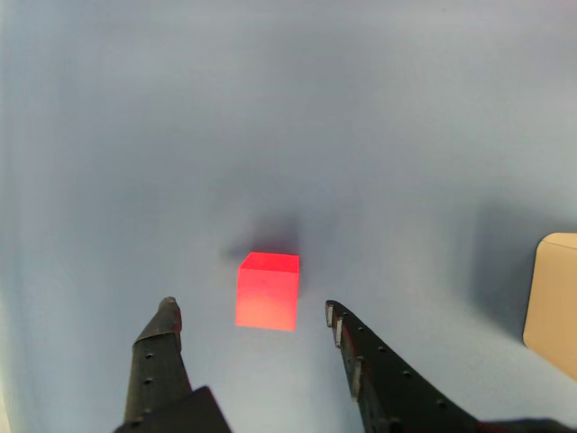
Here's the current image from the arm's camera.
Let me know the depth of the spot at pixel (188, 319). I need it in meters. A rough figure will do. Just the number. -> 0.20
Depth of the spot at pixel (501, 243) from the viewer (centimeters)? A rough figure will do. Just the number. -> 18
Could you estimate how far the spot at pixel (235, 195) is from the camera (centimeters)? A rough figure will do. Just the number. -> 18
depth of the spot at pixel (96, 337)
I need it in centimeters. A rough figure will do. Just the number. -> 20
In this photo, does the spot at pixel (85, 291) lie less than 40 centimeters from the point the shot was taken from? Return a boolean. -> True
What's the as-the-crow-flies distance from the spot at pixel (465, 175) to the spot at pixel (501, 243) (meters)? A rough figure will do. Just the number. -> 0.06
